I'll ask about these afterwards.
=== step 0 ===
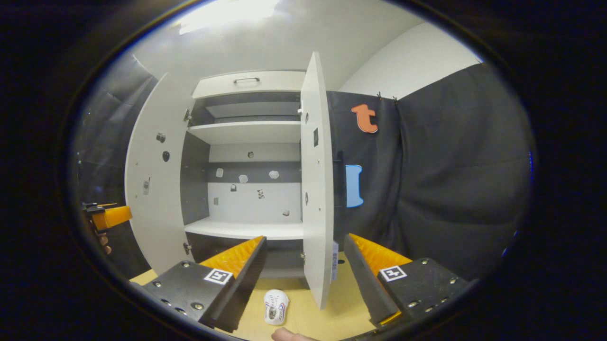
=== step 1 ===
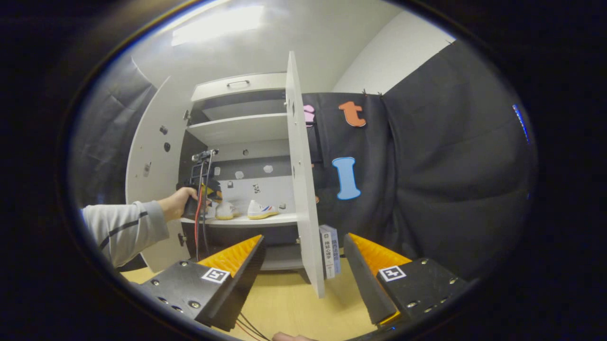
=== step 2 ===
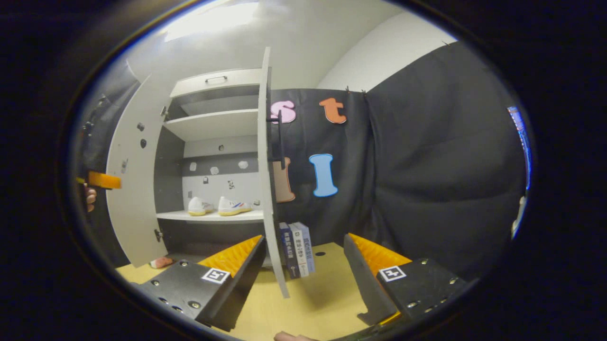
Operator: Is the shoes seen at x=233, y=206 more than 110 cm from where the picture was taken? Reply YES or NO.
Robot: NO
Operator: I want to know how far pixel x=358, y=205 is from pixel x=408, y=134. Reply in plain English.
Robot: 66.6 cm
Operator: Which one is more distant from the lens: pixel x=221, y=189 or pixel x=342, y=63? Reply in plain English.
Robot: Farther: pixel x=342, y=63
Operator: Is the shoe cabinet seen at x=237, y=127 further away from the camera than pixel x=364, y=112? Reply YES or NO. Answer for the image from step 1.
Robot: NO
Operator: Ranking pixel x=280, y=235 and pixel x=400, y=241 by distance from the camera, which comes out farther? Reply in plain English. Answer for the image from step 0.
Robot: Pixel x=400, y=241 is farther.
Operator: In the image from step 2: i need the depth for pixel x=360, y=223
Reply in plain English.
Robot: Depth: 103.1 cm.
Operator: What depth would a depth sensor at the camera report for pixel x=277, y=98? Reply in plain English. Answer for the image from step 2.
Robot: Roughly 106.3 cm.
